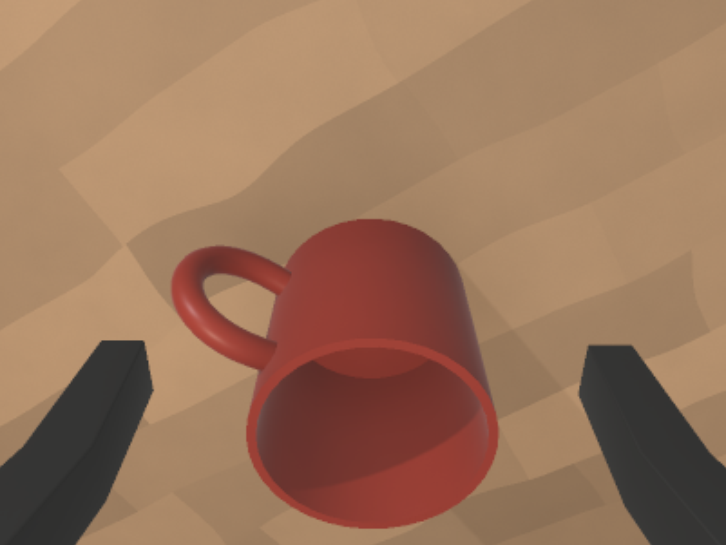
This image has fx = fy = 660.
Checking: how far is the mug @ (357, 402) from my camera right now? 10.5 inches.
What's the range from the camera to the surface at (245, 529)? 13.1 inches.
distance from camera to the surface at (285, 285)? 9.3 inches.
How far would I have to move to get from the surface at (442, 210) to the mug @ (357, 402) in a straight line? 3.3 inches.
